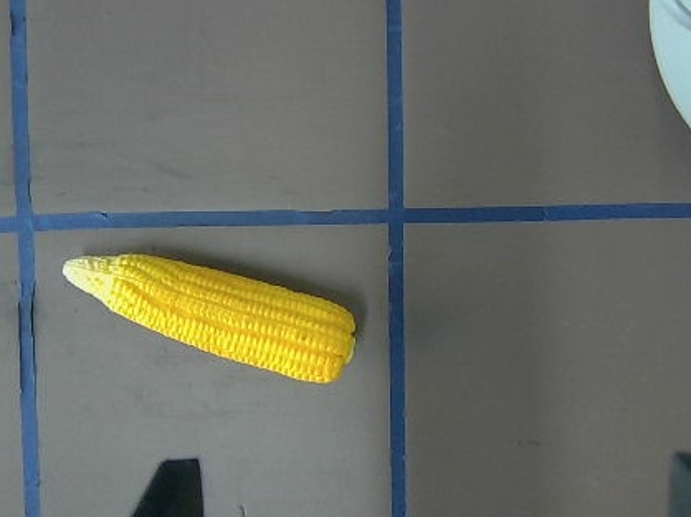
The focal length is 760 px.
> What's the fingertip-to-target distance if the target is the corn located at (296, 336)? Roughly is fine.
approximately 12 in
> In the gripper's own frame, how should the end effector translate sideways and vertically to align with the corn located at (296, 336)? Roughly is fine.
left by 2 in, down by 2 in
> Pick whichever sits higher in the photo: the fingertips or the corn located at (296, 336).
the corn located at (296, 336)
